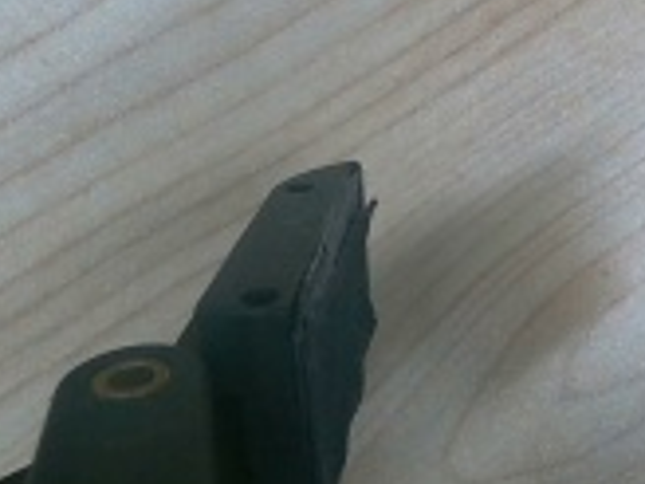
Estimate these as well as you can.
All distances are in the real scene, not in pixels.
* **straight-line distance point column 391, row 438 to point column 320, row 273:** 4.9 cm
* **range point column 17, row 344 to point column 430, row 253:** 5.8 cm
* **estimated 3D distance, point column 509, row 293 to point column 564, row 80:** 3.2 cm
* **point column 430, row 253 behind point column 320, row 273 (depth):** 3.9 cm
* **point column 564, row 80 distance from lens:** 12.2 cm
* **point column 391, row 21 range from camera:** 12.2 cm
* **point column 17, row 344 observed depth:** 12.7 cm
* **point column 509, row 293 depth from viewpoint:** 12.4 cm
